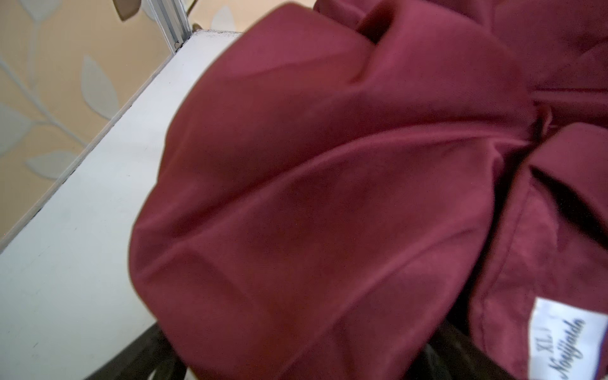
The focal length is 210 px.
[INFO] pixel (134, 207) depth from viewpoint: 181 millimetres.
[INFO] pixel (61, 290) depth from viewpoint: 145 millimetres.
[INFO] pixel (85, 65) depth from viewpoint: 260 millimetres.
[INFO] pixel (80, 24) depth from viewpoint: 250 millimetres.
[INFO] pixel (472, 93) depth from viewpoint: 70 millimetres.
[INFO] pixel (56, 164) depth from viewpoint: 244 millimetres.
